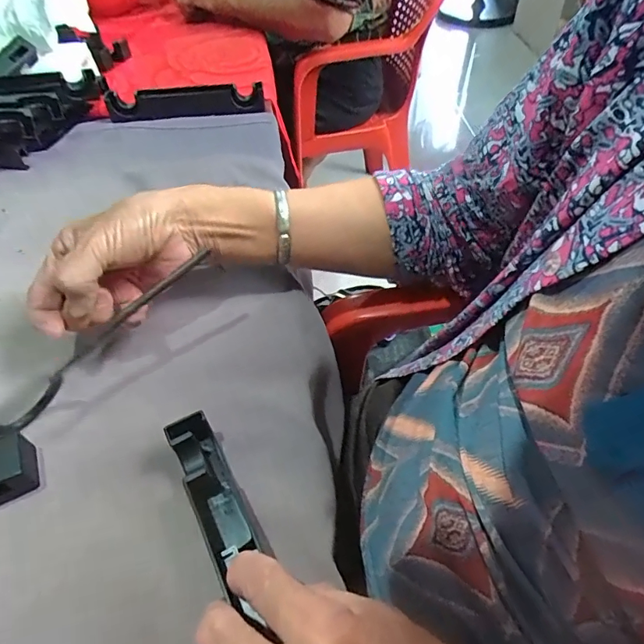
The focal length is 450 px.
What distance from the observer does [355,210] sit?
13.47 inches

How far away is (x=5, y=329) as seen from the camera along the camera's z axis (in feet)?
1.190

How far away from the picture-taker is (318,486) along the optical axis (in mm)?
279

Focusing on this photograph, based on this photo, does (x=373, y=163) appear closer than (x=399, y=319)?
No

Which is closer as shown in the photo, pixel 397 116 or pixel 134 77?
pixel 134 77

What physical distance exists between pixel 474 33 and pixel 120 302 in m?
2.564

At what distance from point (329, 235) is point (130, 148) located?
324mm

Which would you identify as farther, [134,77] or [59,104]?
[134,77]

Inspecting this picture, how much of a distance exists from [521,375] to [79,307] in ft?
0.869

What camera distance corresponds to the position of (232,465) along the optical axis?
11.20 inches

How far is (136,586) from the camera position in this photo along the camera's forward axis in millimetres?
242

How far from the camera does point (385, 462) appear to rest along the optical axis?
0.315 m

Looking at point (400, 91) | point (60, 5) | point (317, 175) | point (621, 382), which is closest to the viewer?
point (621, 382)

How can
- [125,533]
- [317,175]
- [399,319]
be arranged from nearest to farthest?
[125,533] < [399,319] < [317,175]

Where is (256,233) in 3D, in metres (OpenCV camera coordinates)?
(-0.049, -0.066, 0.335)

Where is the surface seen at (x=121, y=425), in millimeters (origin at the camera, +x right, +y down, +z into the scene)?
(-134, 69, 302)

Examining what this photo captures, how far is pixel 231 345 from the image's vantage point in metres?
0.344

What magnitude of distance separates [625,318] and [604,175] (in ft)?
0.209

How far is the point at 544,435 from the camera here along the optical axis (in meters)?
0.203

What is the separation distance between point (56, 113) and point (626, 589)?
2.159ft

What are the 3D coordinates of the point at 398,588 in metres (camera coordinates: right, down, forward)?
(0.045, 0.154, 0.265)

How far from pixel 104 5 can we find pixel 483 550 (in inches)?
41.16

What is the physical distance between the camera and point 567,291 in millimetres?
210
